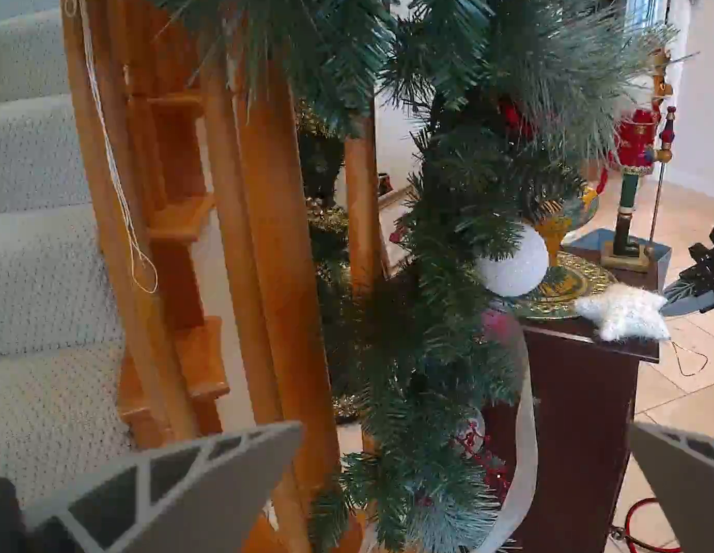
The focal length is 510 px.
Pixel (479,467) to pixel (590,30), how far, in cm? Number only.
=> 41.3
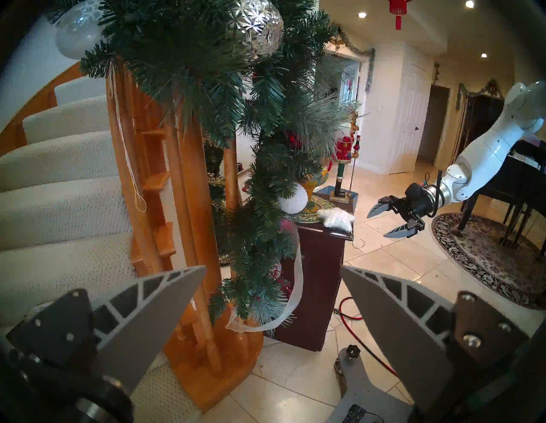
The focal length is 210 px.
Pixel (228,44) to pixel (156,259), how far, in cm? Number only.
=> 45.1
